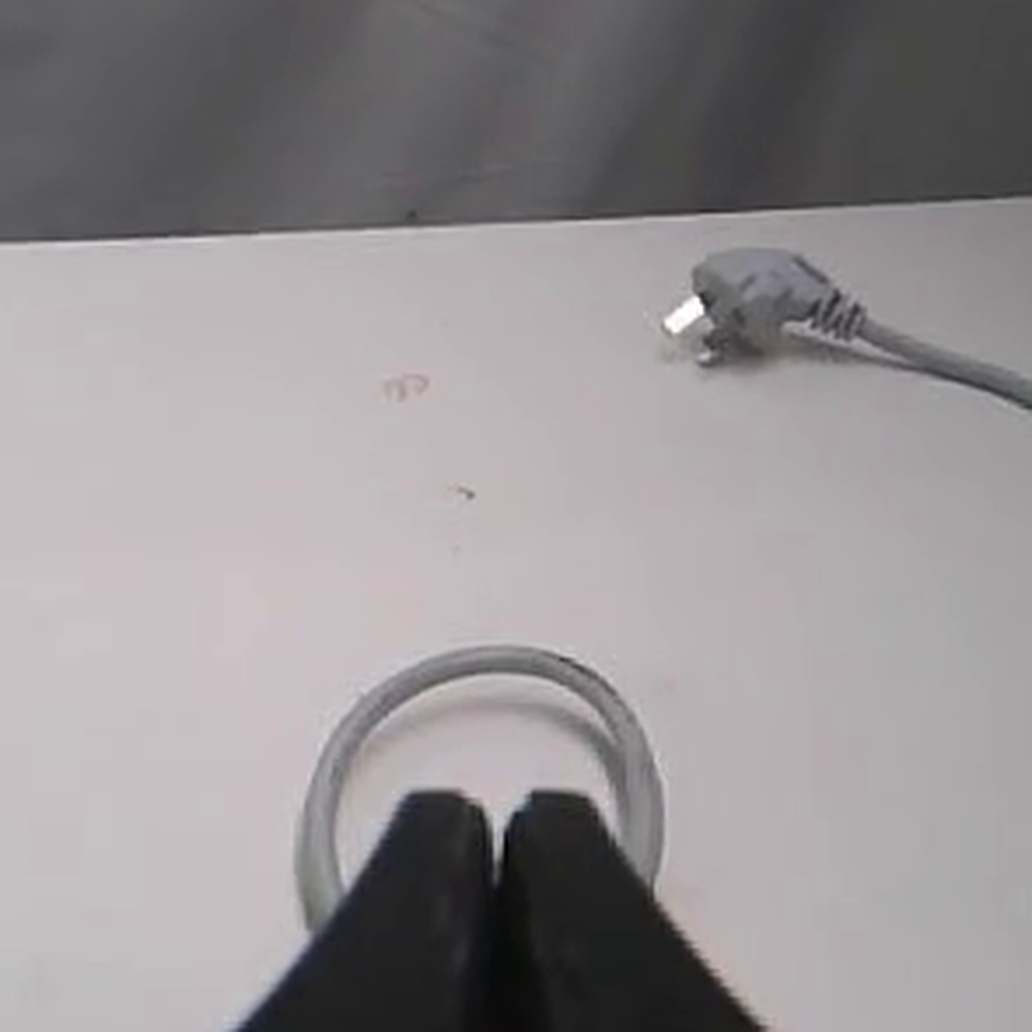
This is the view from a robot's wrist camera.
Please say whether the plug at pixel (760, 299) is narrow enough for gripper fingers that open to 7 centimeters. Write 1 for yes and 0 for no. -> 1
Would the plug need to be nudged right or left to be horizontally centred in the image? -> left
